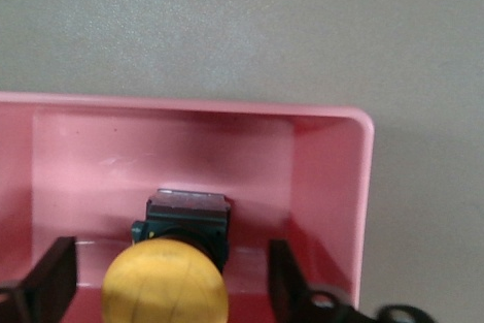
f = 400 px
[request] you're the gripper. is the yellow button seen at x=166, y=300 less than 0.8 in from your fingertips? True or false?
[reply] False
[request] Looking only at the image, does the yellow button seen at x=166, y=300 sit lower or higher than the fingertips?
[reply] Lower
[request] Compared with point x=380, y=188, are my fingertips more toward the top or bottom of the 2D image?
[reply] Bottom
